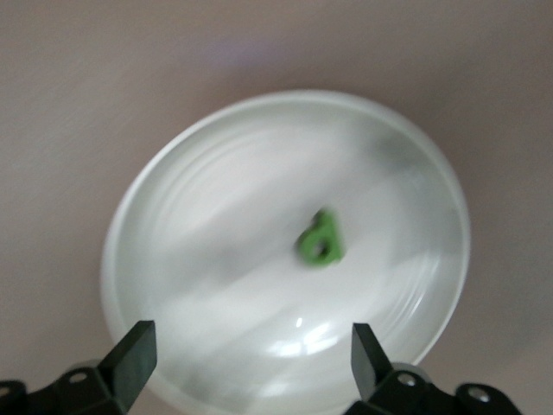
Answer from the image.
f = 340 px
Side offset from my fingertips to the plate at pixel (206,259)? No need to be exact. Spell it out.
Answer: three centimetres to the left
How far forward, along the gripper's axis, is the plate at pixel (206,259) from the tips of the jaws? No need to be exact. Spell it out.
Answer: three centimetres
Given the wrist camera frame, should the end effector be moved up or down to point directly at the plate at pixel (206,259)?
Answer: up
